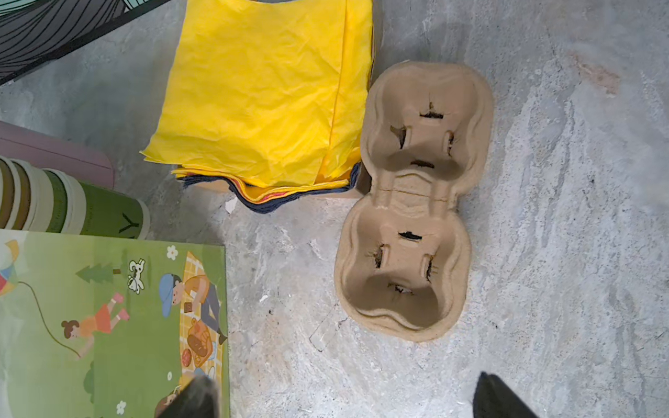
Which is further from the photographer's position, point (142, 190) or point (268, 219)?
point (142, 190)

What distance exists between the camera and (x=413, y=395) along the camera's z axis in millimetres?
341

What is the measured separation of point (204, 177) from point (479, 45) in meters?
0.316

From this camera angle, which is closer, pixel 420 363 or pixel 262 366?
pixel 420 363

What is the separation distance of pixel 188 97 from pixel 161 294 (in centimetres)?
20.5

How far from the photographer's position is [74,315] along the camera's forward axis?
250 millimetres

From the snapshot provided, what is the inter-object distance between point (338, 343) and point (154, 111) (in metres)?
0.382

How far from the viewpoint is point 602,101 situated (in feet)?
1.071

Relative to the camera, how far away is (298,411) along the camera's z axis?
372mm

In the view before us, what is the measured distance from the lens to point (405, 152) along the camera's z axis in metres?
0.335

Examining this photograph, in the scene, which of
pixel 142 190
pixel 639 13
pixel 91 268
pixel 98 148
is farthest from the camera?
pixel 98 148

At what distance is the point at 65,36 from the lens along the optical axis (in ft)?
1.903

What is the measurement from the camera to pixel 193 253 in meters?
0.374

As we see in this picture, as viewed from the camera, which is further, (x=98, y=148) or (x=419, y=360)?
(x=98, y=148)

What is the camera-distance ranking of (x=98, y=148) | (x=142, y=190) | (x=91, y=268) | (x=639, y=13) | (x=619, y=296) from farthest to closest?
(x=98, y=148) → (x=142, y=190) → (x=639, y=13) → (x=619, y=296) → (x=91, y=268)

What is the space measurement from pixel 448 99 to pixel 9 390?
1.180ft

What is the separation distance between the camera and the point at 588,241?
0.315 m

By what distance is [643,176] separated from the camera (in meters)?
0.310

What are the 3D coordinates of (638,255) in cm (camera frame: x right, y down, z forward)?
(26.2, 3.7, 30.4)

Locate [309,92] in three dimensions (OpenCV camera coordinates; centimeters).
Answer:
(-2.6, -11.5, 37.0)

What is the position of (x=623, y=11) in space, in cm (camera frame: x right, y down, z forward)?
(28.0, -17.9, 33.2)

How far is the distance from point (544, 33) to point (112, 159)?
0.557 metres

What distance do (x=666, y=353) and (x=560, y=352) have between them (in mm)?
77
